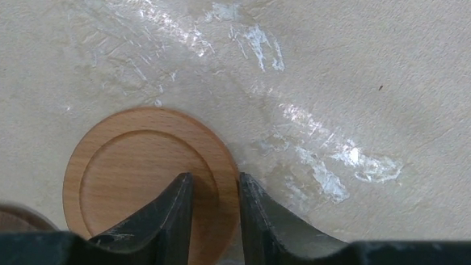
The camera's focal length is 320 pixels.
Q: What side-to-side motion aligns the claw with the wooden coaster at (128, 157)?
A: 1.7 inches to the left, roughly.
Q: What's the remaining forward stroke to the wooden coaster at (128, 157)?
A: About 0.4 inches.
